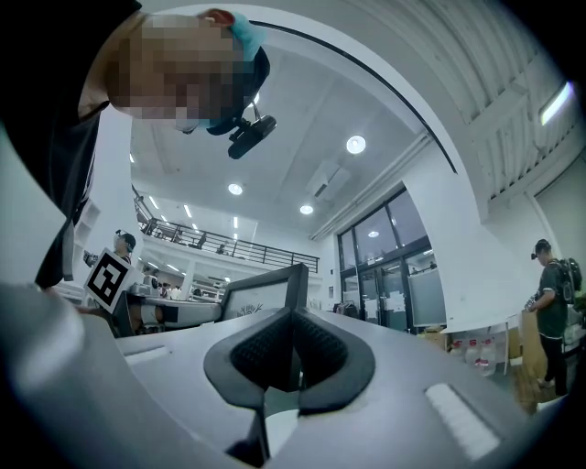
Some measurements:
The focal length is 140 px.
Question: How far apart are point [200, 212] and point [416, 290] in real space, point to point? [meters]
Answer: 9.29 metres

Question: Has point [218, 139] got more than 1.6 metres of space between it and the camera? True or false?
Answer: true

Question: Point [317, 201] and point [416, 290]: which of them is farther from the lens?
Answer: point [317, 201]

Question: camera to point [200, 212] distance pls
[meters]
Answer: 6.52 metres

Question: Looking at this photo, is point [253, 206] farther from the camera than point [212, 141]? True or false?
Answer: true

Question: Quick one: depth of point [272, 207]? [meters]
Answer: 6.48 metres

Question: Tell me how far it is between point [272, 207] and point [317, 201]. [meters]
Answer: 2.13 metres

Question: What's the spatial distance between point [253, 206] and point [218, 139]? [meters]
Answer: 3.27 metres

